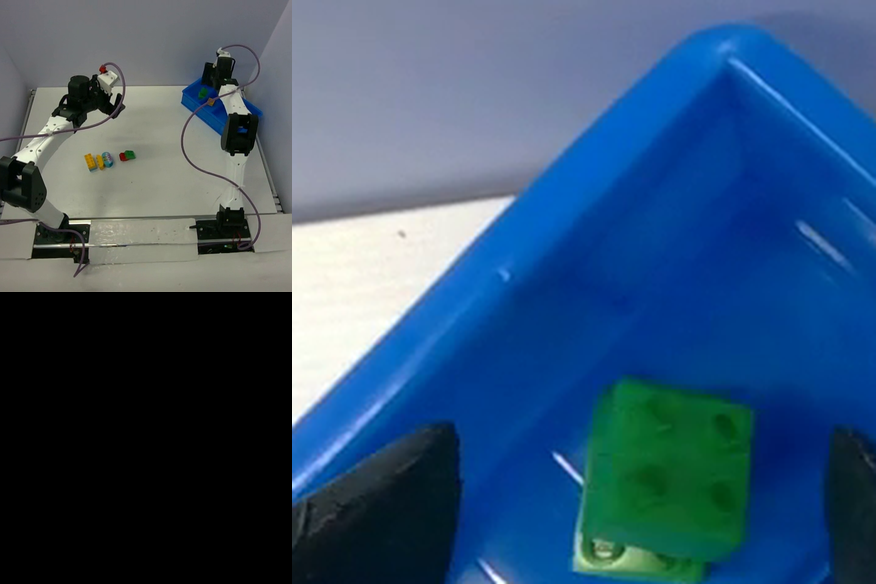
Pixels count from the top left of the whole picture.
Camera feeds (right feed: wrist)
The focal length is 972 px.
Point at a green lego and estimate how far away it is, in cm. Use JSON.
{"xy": [670, 479], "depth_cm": 23.5}
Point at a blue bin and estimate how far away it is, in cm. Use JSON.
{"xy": [510, 249], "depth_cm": 18.6}
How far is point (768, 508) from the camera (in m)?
0.250
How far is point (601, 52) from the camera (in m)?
0.211
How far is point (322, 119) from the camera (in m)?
0.229
